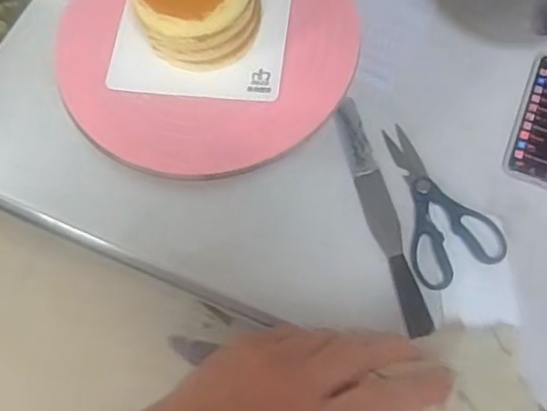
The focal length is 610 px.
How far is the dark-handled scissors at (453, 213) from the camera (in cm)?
66.3
